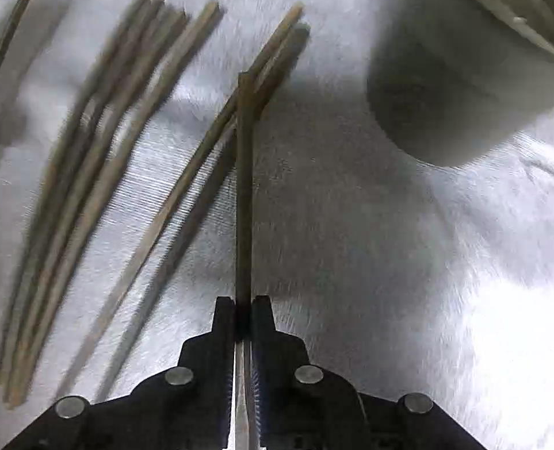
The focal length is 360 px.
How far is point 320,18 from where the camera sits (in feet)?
0.536

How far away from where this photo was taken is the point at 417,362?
14.0cm

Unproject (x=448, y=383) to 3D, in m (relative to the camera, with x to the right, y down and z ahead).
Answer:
(0.081, 0.073, 0.138)

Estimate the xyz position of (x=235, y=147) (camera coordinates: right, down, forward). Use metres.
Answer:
(-0.018, -0.034, 0.153)

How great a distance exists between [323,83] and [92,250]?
0.135 m

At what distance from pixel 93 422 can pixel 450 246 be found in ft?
0.485

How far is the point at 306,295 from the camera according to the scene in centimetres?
14.5

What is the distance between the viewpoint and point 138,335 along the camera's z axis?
14.4 centimetres

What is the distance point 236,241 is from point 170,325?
0.153ft

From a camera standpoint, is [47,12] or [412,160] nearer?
[412,160]

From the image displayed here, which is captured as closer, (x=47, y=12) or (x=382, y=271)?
(x=382, y=271)

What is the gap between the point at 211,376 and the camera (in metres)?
0.080

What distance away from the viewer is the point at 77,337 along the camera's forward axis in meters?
0.144

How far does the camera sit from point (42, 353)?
0.143 metres

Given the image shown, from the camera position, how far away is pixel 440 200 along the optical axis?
148mm

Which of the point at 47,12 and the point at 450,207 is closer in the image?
the point at 450,207

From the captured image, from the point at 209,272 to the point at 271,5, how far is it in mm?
143

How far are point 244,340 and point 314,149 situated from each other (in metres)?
0.085

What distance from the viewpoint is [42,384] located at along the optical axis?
5.55 inches

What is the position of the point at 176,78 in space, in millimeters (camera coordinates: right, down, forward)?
(-49, -73, 159)

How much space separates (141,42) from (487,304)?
219 mm
